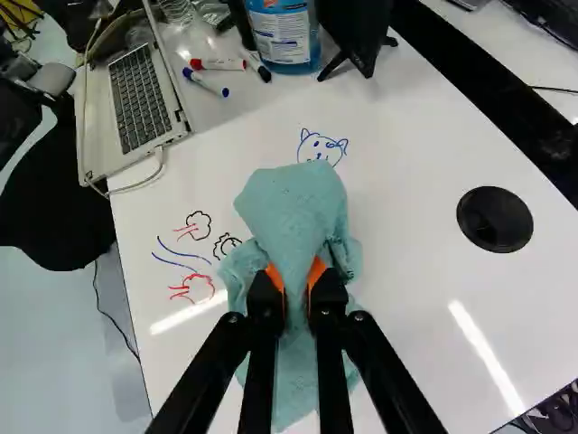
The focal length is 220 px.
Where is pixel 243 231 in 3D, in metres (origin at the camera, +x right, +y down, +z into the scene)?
(-0.080, 0.009, 0.323)

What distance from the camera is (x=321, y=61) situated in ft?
1.310

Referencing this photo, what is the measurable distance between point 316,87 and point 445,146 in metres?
0.236

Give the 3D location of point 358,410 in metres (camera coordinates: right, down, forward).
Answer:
(0.069, 0.206, 0.238)

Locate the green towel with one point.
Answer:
(293, 209)

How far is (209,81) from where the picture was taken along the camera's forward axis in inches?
16.25

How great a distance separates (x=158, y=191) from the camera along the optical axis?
367mm

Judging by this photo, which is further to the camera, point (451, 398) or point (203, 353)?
point (451, 398)

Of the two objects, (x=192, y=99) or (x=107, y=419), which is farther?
(x=107, y=419)

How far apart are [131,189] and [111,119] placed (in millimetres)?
172

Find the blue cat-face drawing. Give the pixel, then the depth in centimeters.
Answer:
(321, 146), 34.6 centimeters

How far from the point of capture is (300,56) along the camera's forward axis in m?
0.365

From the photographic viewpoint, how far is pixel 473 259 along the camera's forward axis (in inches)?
10.46

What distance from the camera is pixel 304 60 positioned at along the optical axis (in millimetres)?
371

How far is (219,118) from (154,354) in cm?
38.9

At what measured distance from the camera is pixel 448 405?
0.745 feet

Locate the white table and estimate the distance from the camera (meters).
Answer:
(401, 317), 0.260 meters

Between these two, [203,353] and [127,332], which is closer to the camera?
[203,353]

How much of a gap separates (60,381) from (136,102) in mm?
1558

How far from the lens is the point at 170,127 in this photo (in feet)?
1.269
